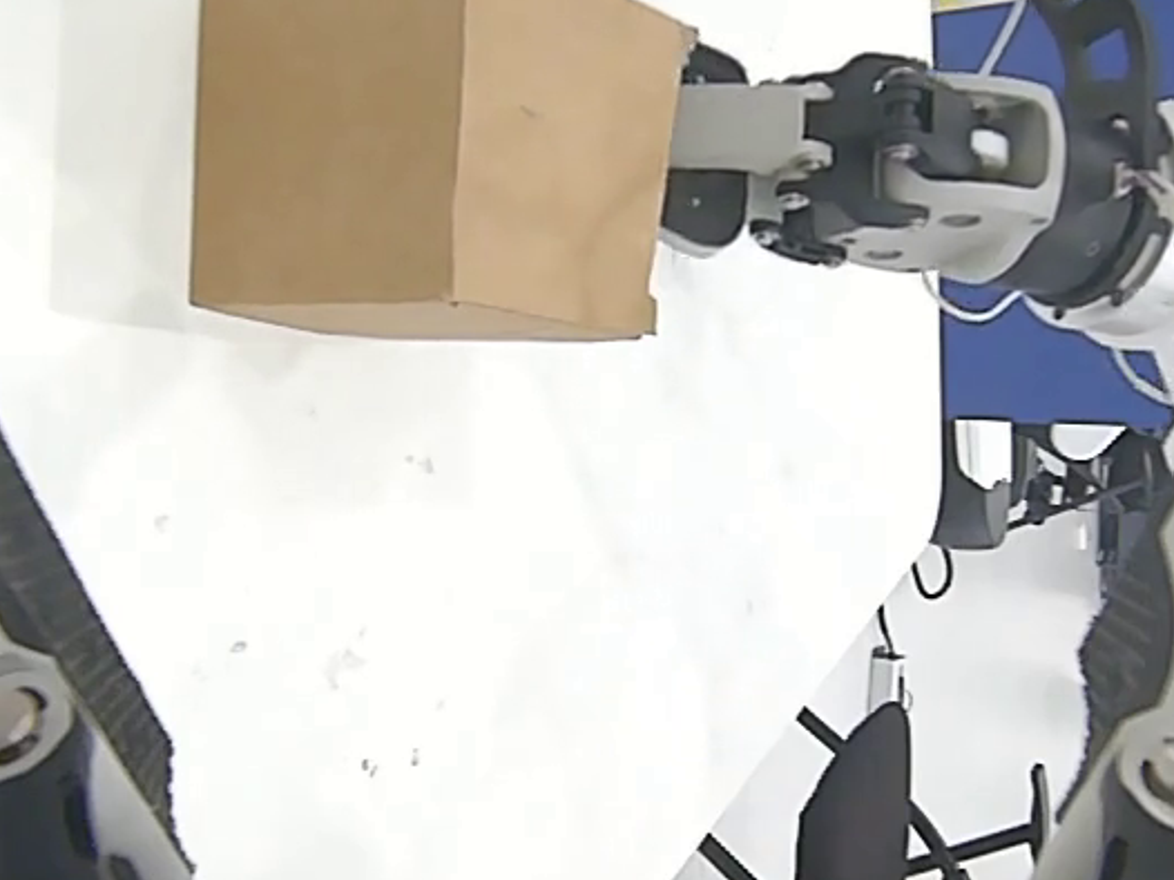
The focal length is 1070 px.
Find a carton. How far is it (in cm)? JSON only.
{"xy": [429, 144], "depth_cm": 21.7}
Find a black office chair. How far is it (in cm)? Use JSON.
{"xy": [867, 863], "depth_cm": 161.5}
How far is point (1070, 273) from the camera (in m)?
0.323
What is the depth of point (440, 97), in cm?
21.6
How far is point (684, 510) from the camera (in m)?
0.482
